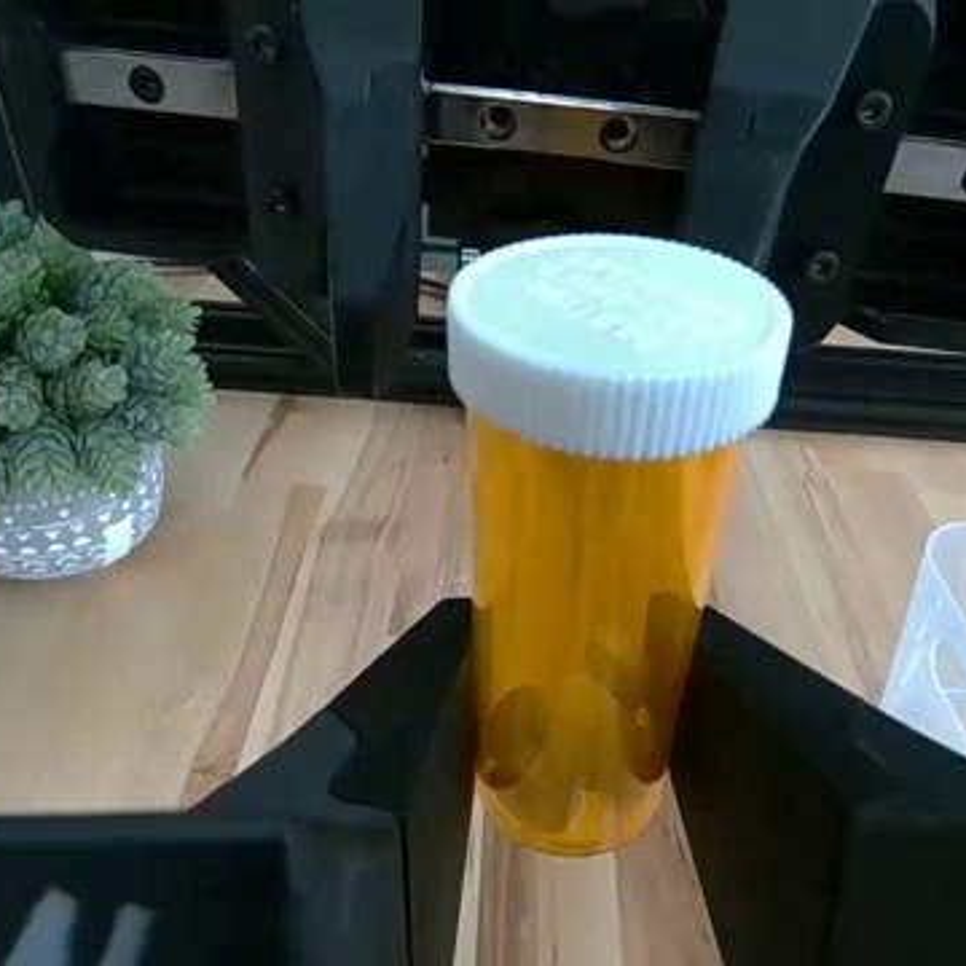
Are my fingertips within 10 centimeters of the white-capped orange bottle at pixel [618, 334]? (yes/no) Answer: yes
